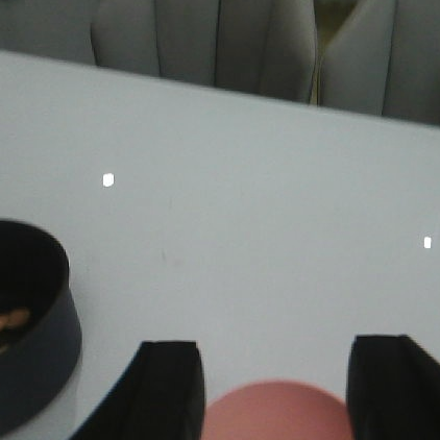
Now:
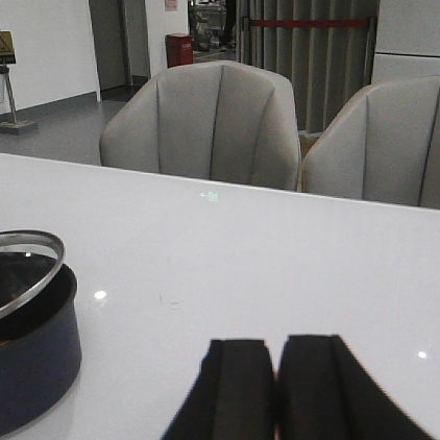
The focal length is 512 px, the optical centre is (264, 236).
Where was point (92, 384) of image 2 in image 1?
[96, 363]
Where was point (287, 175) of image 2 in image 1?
[301, 76]
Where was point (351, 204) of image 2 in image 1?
[373, 127]
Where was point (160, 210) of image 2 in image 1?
[160, 130]
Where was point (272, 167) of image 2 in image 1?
[285, 64]
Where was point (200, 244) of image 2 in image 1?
[206, 179]
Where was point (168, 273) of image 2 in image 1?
[172, 218]
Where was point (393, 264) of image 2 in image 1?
[416, 206]
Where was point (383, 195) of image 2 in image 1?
[407, 98]
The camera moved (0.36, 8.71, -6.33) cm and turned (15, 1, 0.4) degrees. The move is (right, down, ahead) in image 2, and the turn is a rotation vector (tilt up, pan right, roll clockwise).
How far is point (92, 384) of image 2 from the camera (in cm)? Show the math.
Same point in image 1: (96, 363)
Lens distortion: small
Without the rotation = (96, 363) rotated by (-15, -1, -0.4) degrees = (68, 522)
Disparity in y = 522 − 384 = 138 px
Pixels from centre = 522 − 236 = 286 px
Depth = (focal length × move down − pixels from centre × move ahead) ÷ disparity = (512 × 8.71 − 286 × (-6.33)) ÷ 138 = (4459.52 − (-1810.38)) ÷ 138 = 6269.9 ÷ 138 = 45.4 cm
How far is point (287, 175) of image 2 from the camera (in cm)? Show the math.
Same point in image 1: (301, 76)
Lens distortion: small
Without the rotation = (301, 76) rotated by (-15, -1, -0.4) degrees = (290, 215)
Disparity in y = 215 − 175 = 40 px
Pixels from centre = 215 − 236 = -21 px
Depth = (focal length × move down − pixels from centre × move ahead) ÷ disparity = (512 × 8.71 − (-21) × (-6.33)) ÷ 40 = (4459.52 − 132.93) ÷ 40 = 4326.59 ÷ 40 = 108.2 cm
